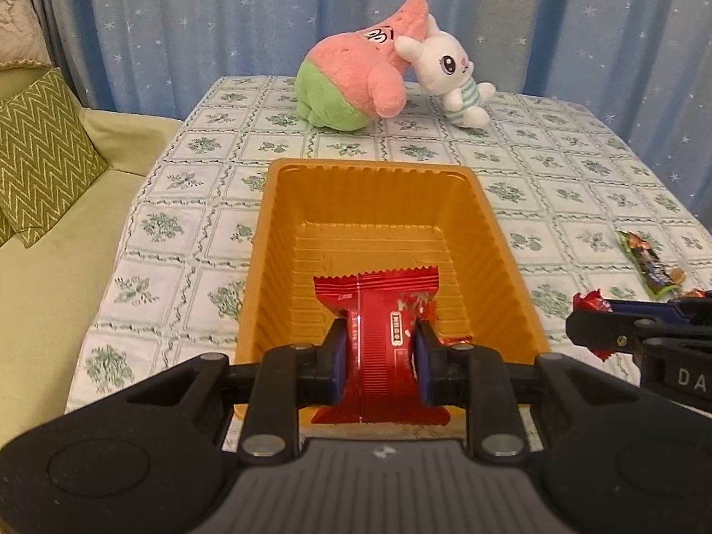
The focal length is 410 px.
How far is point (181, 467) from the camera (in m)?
0.050
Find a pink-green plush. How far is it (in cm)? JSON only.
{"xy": [351, 77], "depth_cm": 52.5}
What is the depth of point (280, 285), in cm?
33.1
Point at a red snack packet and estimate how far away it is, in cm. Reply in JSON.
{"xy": [381, 304], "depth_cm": 15.0}
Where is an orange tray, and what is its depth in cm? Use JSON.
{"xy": [333, 217], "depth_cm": 43.5}
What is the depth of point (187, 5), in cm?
85.3
